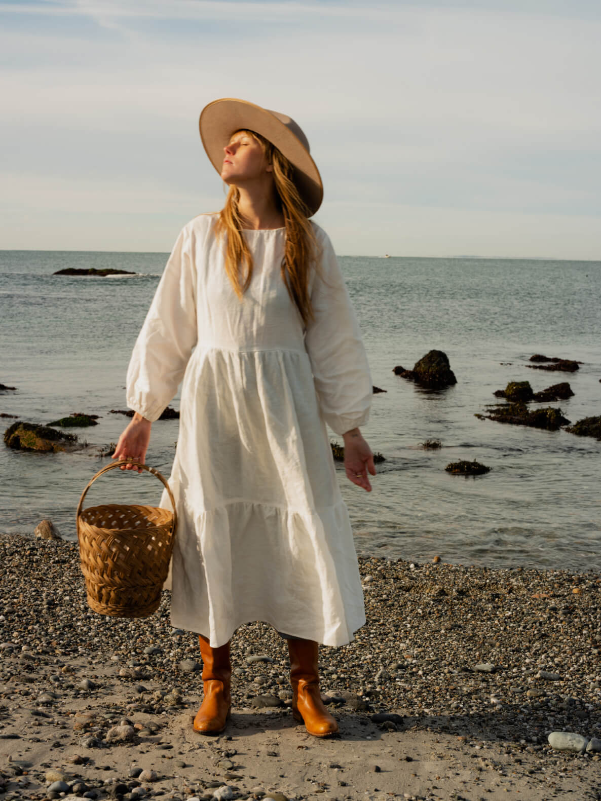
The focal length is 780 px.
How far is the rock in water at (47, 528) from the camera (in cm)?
698.8
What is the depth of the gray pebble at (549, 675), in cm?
422.3
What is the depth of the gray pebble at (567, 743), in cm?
337.5
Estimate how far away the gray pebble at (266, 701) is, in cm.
371.9
